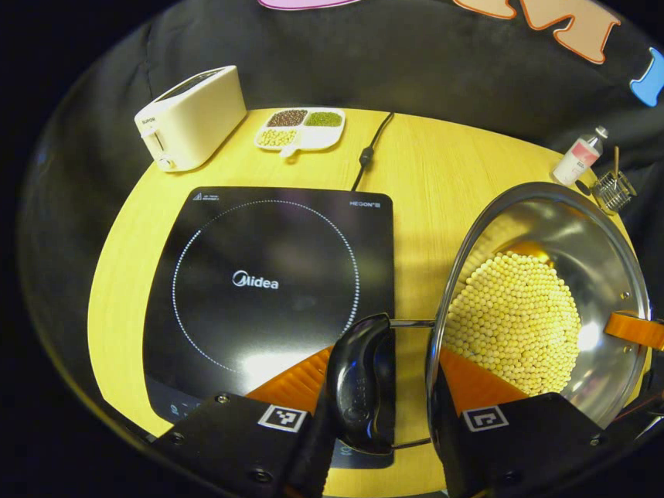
the depth at the black induction cooktop @ (262, 280) in cm? It's roughly 23.1 centimetres from the lens.
Would the steel pot @ (590, 237) be farther from the viewpoint than pixel (556, 139)? Answer yes or no. No.
closer to camera: pixel (536, 325) or pixel (441, 182)? Going with pixel (536, 325).
How long would a straight line from the black induction cooktop @ (262, 280) to pixel (536, 325) be in cm? It comes to 25.2 centimetres.
Is the camera closer to pixel (441, 381) than to pixel (475, 332)? Answer yes or no. Yes.
Looking at this photo, what's the depth of pixel (570, 368) in cm? Roughly 12.0 centimetres from the viewpoint.
At what distance from the camera does pixel (406, 208) appear in cm? 32.2 centimetres or so.
